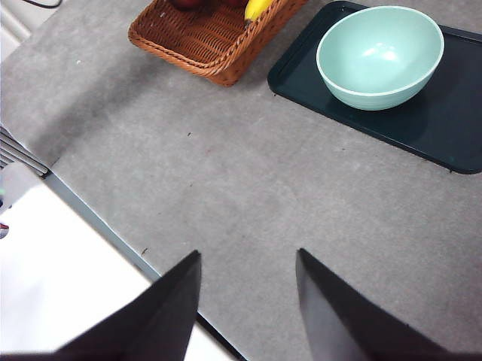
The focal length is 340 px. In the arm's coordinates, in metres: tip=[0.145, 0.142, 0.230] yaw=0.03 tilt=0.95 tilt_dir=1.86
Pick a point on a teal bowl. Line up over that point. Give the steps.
Teal bowl: pixel (379, 56)
Going straight down, the gripper lands at: (327, 330)
Gap right in the image ≈ 0.095 m
Gap up in the image ≈ 0.288 m
Image right, in the arm's axes = (cos(yaw), sin(yaw)) = (cos(0.03), sin(0.03)) = (1.000, 0.030)
Image up, in the arm's axes = (-sin(yaw), cos(yaw)) = (-0.030, 1.000)
Move = gap right * image right + gap up * image up = 0.095 * (1.000, 0.030) + 0.288 * (-0.030, 1.000) = (0.086, 0.291) m
New position = tip + move = (0.145, 0.142) + (0.086, 0.291) = (0.231, 0.433) m
Distance to move = sqrt(0.086^2 + 0.291^2) = 0.303 m
Lined up to begin with (within 0.02 m)? 0.303 >= 0.02, so no
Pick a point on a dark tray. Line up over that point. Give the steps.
Dark tray: pixel (437, 125)
Going straight down, the gripper lands at: (327, 330)
Gap right in the image ≈ 0.133 m
Gap up in the image ≈ 0.186 m
Image right, in the arm's axes = (cos(yaw), sin(yaw)) = (cos(0.03), sin(0.03)) = (1.000, 0.030)
Image up, in the arm's axes = (-sin(yaw), cos(yaw)) = (-0.030, 1.000)
Move = gap right * image right + gap up * image up = 0.133 * (1.000, 0.030) + 0.186 * (-0.030, 1.000) = (0.127, 0.190) m
New position = tip + move = (0.145, 0.142) + (0.127, 0.190) = (0.272, 0.332) m
Distance to move = sqrt(0.127^2 + 0.190^2) = 0.229 m
Lined up to begin with (within 0.02 m)? 0.229 >= 0.02, so no
